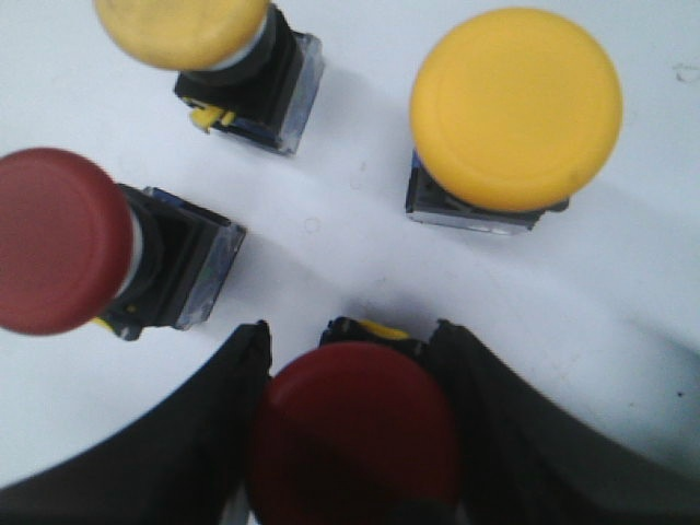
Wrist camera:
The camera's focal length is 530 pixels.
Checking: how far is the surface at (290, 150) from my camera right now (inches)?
Around 6.9 inches.
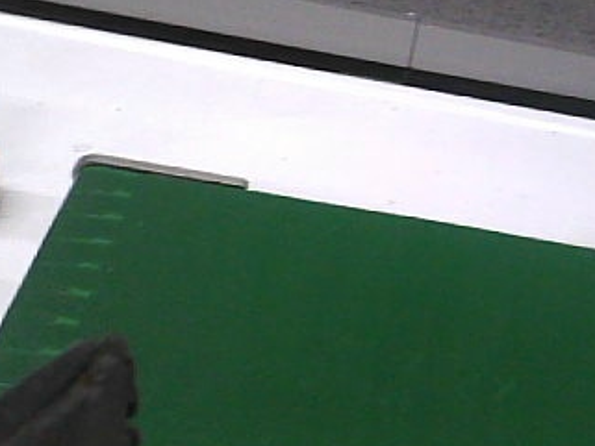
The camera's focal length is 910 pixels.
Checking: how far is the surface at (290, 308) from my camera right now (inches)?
Around 15.2 inches.
